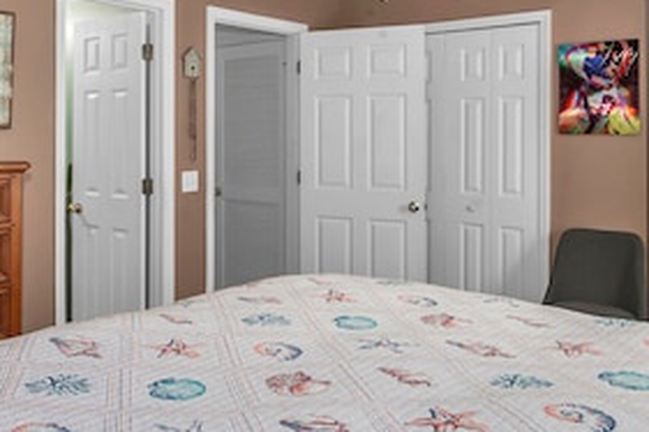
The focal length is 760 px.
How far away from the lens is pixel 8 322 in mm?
2835

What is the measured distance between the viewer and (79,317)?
14.6 feet

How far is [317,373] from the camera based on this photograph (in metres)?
1.85

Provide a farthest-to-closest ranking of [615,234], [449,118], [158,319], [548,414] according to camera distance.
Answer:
[449,118]
[615,234]
[158,319]
[548,414]

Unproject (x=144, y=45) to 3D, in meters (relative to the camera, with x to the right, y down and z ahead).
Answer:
(-0.99, -0.93, 3.99)

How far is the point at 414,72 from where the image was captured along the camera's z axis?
15.0ft

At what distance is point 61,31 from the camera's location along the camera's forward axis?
3375mm

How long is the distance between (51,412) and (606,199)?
3494 millimetres

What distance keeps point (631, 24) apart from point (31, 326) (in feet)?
11.2

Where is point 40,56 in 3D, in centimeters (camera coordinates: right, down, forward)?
(-131, -73, 330)

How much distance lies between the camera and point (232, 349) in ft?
6.55

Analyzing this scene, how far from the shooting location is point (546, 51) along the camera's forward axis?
14.3 ft

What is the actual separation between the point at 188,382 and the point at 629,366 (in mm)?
1083

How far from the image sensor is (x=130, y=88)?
406 cm

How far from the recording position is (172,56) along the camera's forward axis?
157 inches

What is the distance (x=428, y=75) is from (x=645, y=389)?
10.3 ft

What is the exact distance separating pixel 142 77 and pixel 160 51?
18cm

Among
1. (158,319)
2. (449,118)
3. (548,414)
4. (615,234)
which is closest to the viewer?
(548,414)

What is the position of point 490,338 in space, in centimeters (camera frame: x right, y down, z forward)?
(45, 33, 222)

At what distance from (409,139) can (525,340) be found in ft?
8.26

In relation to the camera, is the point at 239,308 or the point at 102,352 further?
the point at 239,308

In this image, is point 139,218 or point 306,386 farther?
point 139,218

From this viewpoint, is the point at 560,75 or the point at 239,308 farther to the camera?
the point at 560,75
